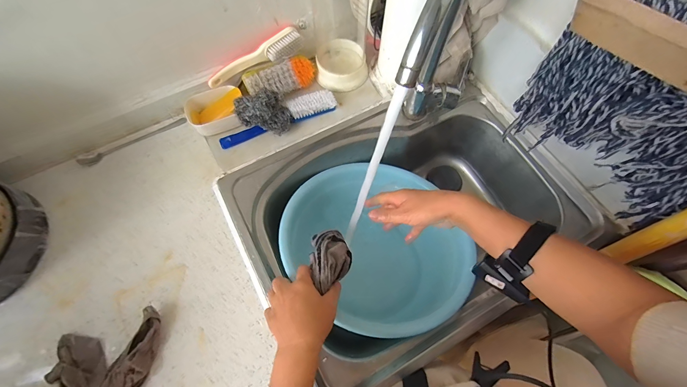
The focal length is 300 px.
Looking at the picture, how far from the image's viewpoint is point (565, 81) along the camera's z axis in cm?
40.2

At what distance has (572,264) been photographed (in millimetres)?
321

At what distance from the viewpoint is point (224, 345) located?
448mm

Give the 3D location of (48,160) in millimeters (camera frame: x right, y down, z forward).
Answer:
(-526, -59, 541)

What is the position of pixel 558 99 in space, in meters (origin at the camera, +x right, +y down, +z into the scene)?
(0.298, -0.131, 0.420)

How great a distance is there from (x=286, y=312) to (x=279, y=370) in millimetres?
67

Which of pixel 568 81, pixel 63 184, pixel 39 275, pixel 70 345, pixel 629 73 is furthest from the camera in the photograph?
pixel 63 184

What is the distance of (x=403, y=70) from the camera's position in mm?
313

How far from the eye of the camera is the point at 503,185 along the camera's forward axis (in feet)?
2.158

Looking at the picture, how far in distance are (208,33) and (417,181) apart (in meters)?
0.478

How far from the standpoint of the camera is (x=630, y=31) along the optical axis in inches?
11.38

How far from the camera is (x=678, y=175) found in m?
0.335

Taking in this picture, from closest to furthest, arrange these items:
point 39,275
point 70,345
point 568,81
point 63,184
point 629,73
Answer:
point 629,73 → point 568,81 → point 70,345 → point 39,275 → point 63,184

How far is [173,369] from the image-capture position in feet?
1.427

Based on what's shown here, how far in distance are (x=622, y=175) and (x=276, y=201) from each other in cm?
51.3

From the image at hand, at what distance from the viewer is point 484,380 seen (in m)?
0.351

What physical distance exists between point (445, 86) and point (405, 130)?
0.359ft

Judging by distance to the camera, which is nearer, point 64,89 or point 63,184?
point 64,89

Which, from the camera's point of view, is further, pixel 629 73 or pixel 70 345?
pixel 70 345

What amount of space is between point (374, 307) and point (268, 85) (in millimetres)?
475

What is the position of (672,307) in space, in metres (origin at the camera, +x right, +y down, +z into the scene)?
(0.277, 0.096, 0.255)

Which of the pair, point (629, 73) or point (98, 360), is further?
point (98, 360)

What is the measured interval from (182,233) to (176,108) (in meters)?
0.254
